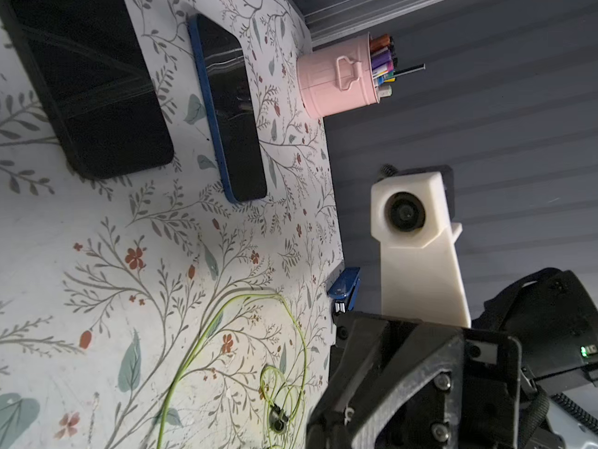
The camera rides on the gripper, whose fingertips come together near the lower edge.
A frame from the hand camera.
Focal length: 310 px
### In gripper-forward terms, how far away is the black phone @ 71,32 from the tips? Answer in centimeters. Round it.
roughly 14 centimeters

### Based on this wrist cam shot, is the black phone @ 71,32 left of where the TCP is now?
yes

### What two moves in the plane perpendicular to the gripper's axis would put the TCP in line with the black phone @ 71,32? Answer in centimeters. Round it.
left by 13 centimeters; up by 12 centimeters

